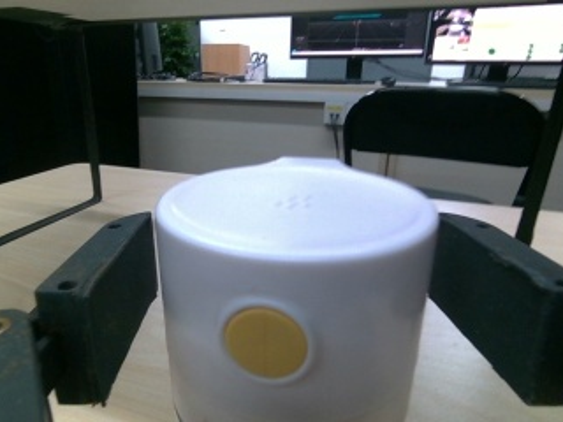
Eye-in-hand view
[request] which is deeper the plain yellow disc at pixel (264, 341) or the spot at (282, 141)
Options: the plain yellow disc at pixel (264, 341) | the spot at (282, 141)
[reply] the spot at (282, 141)
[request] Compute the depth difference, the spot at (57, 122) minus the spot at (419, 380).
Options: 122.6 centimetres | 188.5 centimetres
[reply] 122.6 centimetres
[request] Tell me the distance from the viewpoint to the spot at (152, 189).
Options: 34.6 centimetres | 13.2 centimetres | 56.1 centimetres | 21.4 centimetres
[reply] 56.1 centimetres
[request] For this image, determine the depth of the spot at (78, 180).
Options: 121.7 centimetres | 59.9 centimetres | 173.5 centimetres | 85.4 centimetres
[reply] 59.9 centimetres
